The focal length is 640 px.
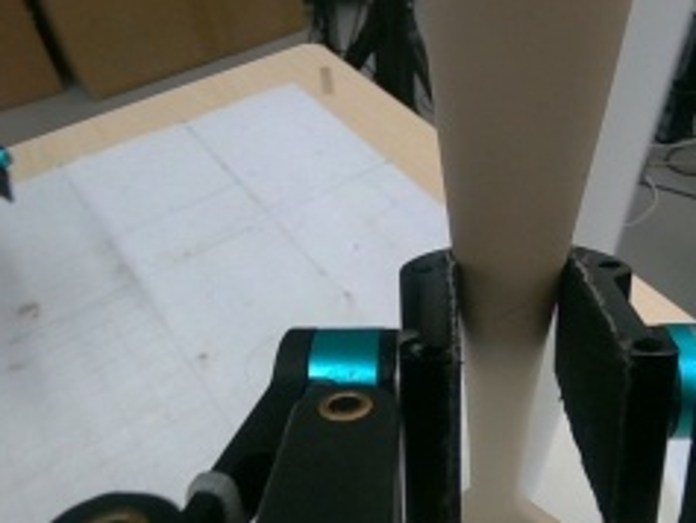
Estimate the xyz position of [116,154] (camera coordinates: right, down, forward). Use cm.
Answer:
(-23.1, -10.8, 68.9)

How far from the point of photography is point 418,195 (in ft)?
1.975

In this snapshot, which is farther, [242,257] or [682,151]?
[682,151]

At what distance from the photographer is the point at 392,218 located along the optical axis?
584 millimetres

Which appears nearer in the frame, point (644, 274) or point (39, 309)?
point (39, 309)

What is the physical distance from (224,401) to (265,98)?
393mm

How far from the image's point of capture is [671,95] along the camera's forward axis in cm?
154.2

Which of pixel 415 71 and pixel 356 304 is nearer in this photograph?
pixel 356 304

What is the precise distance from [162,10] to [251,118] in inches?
56.88

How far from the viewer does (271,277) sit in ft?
1.799

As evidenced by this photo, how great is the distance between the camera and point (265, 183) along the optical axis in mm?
637

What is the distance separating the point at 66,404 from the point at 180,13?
175.9cm

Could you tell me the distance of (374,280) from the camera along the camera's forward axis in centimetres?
53.2

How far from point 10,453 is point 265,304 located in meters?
0.198

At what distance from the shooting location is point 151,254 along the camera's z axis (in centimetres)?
58.2

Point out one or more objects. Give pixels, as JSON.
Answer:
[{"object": "handle", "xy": [503, 177]}]

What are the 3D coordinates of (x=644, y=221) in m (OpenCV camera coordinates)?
(0.739, -0.100, 1.508)

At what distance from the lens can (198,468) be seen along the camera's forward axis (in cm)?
43.3
